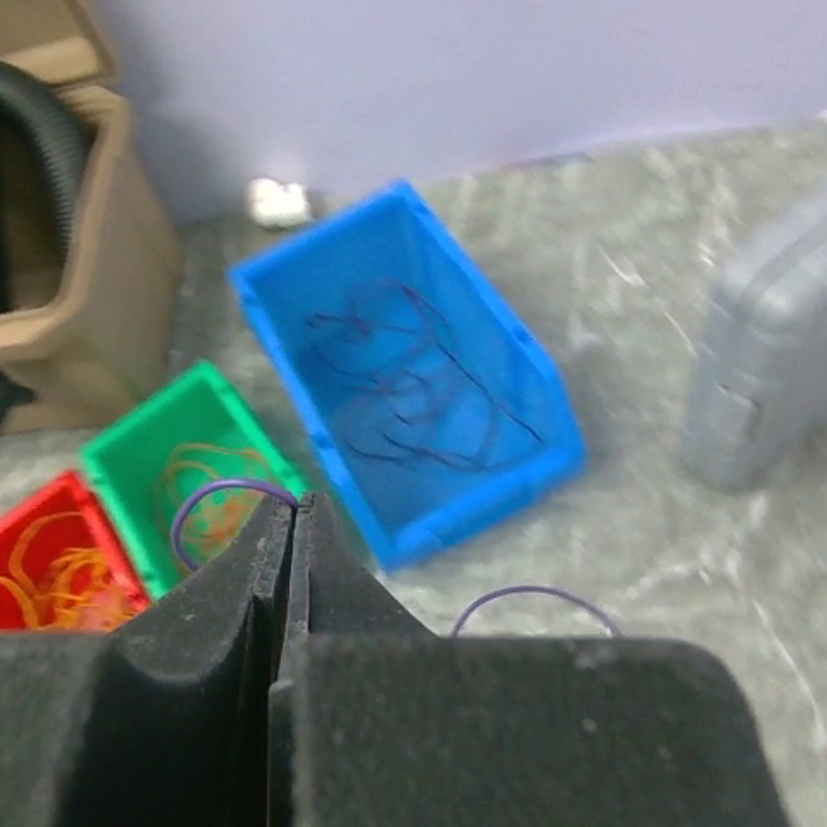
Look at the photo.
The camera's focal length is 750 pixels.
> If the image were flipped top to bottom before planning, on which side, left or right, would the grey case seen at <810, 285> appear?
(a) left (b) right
(b) right
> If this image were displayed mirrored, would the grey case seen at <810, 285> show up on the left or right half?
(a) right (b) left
(b) left
